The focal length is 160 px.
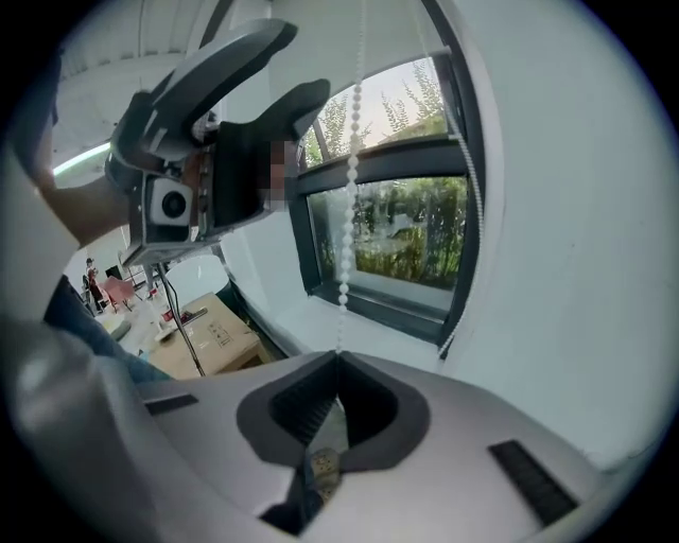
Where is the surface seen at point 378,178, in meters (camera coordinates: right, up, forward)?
(0.118, 0.308, 0.468)

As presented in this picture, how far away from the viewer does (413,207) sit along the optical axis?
598 mm

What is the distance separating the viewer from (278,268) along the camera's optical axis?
764 millimetres

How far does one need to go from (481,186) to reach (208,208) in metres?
0.453

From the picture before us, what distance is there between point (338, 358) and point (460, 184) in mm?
657

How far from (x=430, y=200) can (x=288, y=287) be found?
2.568 ft

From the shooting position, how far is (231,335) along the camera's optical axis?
21.01 inches

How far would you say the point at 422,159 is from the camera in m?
0.353

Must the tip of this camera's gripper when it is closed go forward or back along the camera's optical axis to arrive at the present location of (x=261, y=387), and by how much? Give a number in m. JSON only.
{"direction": "back", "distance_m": 0.052}

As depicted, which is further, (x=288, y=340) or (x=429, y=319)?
(x=288, y=340)

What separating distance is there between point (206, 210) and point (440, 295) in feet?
2.613

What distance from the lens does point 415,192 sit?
566 millimetres

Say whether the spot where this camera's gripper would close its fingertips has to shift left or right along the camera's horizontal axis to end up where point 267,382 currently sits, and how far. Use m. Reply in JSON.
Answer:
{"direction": "left", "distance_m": 0.026}

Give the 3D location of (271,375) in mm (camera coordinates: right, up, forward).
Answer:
(-34, -49, 65)

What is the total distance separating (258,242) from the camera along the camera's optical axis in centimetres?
65.9

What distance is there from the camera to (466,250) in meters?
0.339

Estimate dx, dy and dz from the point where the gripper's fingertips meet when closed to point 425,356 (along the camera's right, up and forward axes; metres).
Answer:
(0.310, -0.250, 0.392)

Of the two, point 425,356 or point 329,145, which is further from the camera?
point 329,145

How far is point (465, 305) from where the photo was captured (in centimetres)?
37.6

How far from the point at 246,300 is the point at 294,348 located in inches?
27.86

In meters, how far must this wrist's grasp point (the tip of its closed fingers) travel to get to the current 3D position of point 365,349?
0.537

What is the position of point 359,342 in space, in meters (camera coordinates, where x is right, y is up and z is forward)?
(0.069, -0.279, 0.613)

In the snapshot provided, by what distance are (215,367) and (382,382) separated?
60.3cm

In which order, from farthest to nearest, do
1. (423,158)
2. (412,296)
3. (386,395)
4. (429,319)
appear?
1. (412,296)
2. (429,319)
3. (423,158)
4. (386,395)

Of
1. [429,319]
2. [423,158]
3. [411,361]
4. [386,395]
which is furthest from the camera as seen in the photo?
[429,319]

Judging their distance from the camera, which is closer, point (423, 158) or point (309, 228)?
point (423, 158)

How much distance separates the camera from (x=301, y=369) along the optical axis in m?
0.077
